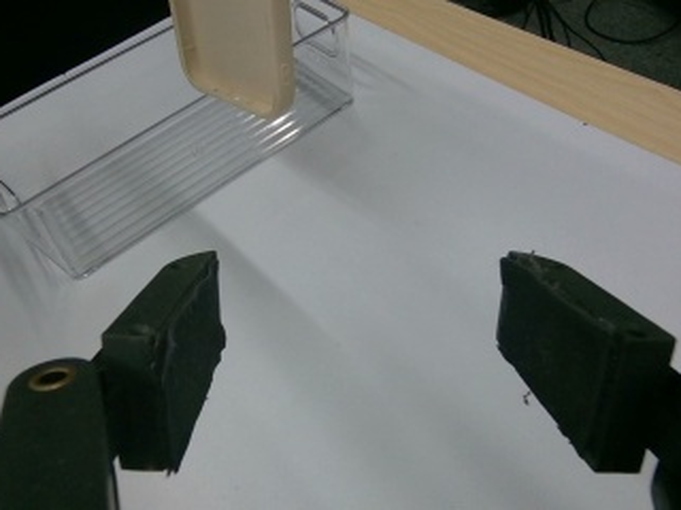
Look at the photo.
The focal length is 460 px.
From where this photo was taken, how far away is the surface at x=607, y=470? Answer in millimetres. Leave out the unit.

74

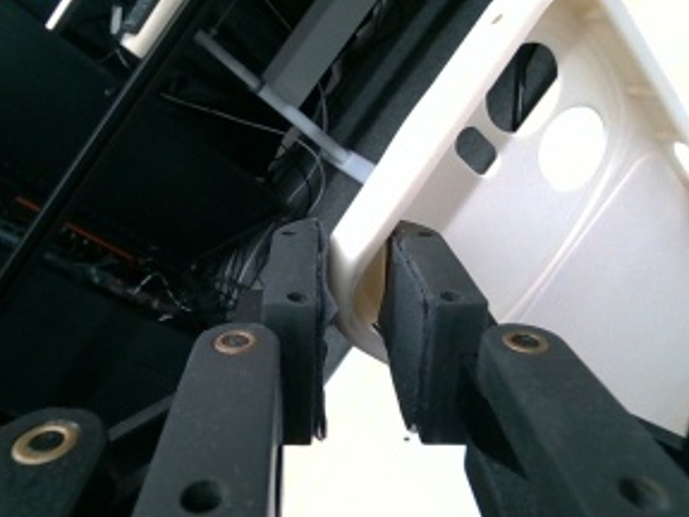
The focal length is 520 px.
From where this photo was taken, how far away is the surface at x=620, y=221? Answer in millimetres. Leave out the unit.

138

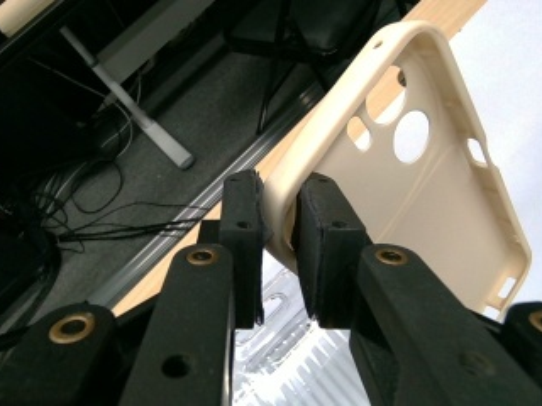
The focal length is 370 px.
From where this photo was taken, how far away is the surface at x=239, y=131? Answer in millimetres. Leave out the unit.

1434

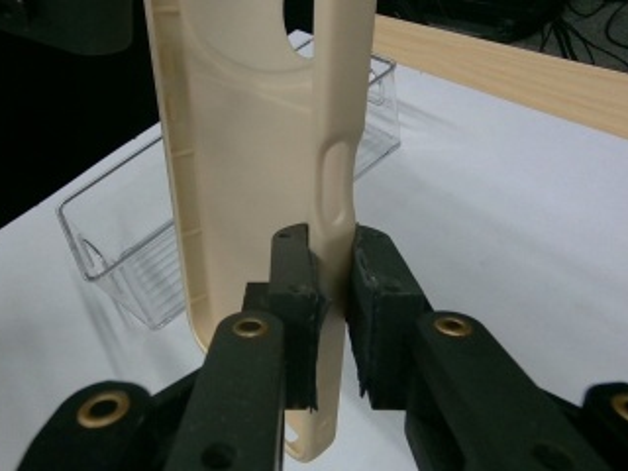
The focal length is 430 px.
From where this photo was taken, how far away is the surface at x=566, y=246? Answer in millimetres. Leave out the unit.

269

